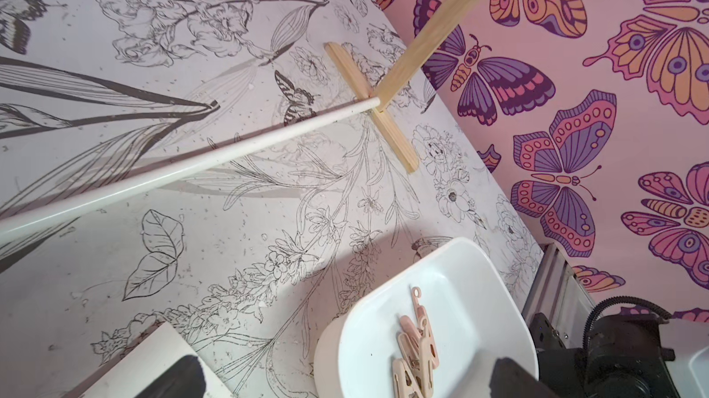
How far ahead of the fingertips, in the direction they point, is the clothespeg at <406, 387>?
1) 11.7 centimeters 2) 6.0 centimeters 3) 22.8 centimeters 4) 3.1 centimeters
1
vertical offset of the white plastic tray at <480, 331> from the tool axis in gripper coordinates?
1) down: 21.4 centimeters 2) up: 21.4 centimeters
1
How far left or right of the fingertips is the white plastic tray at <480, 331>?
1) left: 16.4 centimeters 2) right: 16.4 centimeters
2
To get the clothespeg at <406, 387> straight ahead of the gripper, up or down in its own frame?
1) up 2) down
2
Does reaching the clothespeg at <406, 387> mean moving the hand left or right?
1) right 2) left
1
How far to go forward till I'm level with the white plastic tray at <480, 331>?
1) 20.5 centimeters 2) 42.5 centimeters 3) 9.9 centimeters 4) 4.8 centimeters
1
